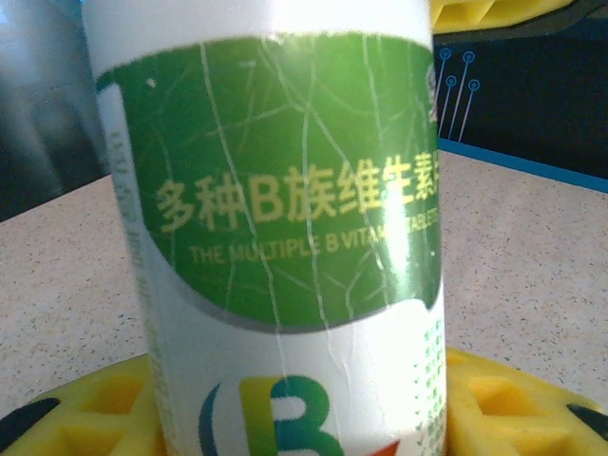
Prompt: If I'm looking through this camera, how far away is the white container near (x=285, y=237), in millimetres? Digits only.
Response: 46

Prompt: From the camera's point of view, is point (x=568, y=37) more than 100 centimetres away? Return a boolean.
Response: false

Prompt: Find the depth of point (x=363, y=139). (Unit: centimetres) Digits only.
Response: 4.6

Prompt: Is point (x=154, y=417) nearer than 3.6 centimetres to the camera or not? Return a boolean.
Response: false

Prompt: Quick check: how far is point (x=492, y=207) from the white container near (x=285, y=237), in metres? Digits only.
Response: 0.486

